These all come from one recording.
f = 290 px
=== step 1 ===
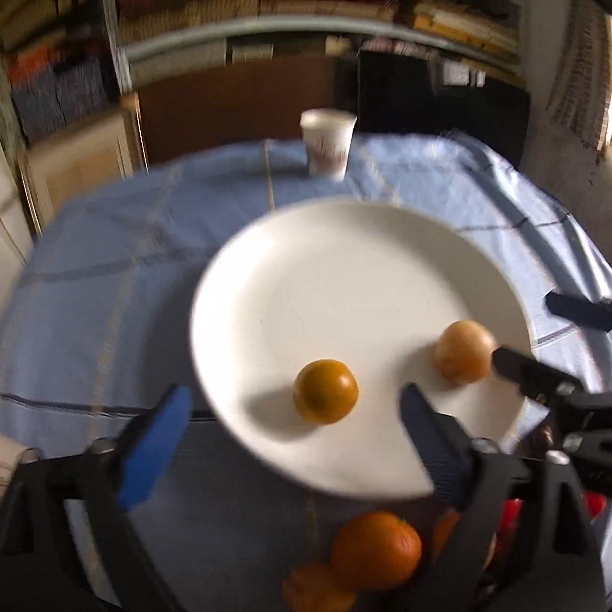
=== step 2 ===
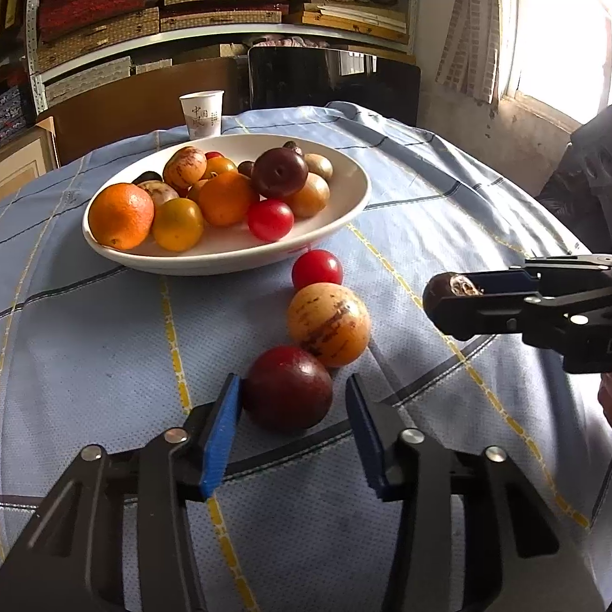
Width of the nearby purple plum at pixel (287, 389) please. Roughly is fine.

4 cm

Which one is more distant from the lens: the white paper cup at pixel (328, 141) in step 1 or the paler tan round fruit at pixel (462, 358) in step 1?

the white paper cup

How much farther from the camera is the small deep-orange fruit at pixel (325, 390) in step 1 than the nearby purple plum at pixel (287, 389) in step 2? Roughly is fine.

4 cm

